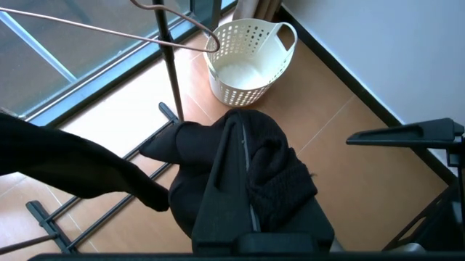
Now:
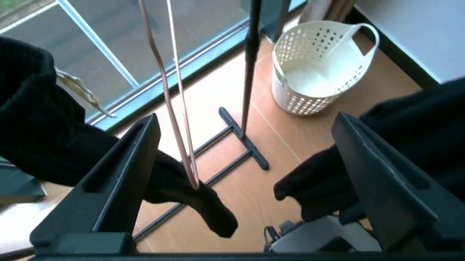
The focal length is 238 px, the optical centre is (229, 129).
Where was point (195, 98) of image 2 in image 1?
[134, 94]
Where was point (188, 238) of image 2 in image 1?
[134, 232]
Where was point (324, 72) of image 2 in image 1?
[257, 65]
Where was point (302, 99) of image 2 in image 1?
[234, 92]
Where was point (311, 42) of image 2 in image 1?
[243, 38]
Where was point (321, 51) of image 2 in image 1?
[253, 47]
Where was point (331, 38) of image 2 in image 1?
[260, 35]
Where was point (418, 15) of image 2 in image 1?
[331, 16]
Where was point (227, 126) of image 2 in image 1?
[168, 121]
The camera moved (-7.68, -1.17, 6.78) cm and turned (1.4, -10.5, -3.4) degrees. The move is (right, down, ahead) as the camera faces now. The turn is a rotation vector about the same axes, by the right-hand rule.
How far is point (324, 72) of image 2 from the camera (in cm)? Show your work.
Same point in image 1: (257, 65)
Lens distortion: small
Corrected for the turn = (257, 65) rotated by (-1.4, 10.5, 3.4) degrees = (306, 72)
Disparity in x = 306 - 324 = -18 px
Pixels from centre = 306 - 229 = 77 px
Depth = (focal length * move right - pixels from centre * move ahead) / disparity = (238 * (-7.68) - 77 * 6.78) / (-18) = (-1827.84 - 522.06) / (-18) = -2349.9 / (-18) = 130.6 cm
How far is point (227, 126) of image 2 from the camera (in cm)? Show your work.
Same point in image 1: (168, 121)
Lens distortion: small
Corrected for the turn = (168, 121) rotated by (-1.4, 10.5, 3.4) degrees = (213, 125)
Disparity in x = 213 - 227 = -14 px
Pixels from centre = 213 - 229 = -16 px
Depth = (focal length * move right - pixels from centre * move ahead) / disparity = (238 * (-7.68) - (-16) * 6.78) / (-14) = (-1827.84 - (-108.48)) / (-14) = -1719.36 / (-14) = 122.8 cm
